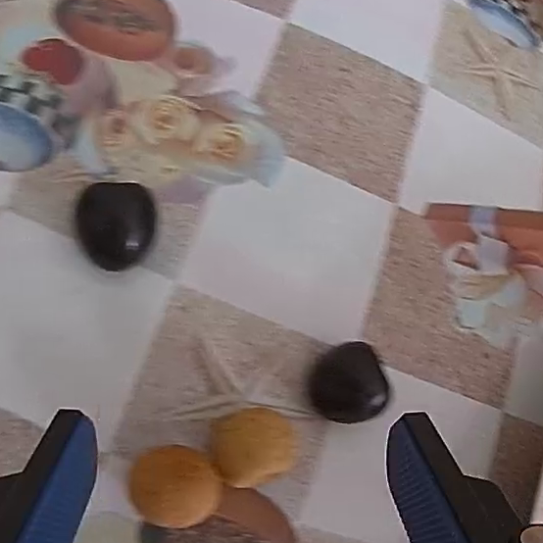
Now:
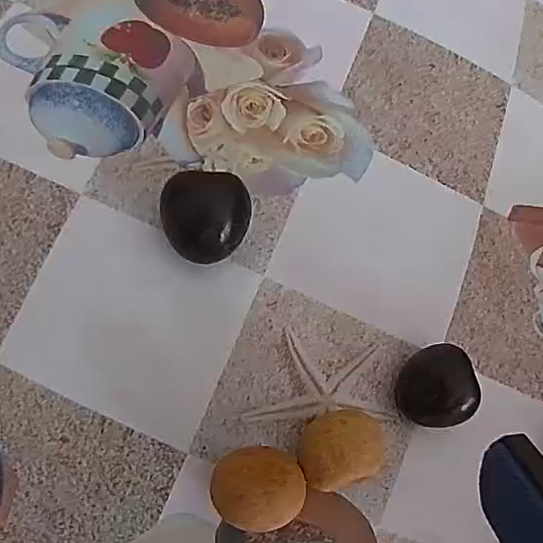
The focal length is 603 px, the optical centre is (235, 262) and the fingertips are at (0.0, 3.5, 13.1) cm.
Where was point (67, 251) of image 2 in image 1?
out of view
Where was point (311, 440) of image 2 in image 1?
[222, 438]
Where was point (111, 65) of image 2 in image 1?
[29, 83]
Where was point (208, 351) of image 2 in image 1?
[123, 354]
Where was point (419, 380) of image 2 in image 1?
[332, 377]
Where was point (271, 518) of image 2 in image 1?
[185, 513]
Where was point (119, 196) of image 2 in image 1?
[36, 209]
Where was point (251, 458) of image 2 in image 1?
[164, 457]
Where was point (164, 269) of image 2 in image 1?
[79, 277]
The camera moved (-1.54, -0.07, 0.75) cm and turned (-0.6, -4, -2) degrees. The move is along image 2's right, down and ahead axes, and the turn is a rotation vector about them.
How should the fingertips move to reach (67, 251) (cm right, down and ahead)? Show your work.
Match in image 1: out of view, so can't triangulate
Depth ≈ 19.0 cm
Right of the camera ≈ -5.5 cm
Down from the camera ≈ -0.4 cm
Offset = (right, down, depth) − fingertips = (-5.5, -0.4, 19.0) − (0.0, 3.5, 13.1) = (-5.5, -3.9, 5.9) cm
Between the fingers? no
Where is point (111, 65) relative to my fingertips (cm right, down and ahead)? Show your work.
Match in image 1: (29, 83)
Lens distortion: too large to triangulate
Depth ≈ 20.9 cm
Right of the camera ≈ -4.6 cm
Down from the camera ≈ -7.2 cm
Offset = (right, down, depth) − fingertips = (-4.6, -7.2, 20.9) − (0.0, 3.5, 13.1) = (-4.6, -10.7, 7.8) cm
Between the fingers? no
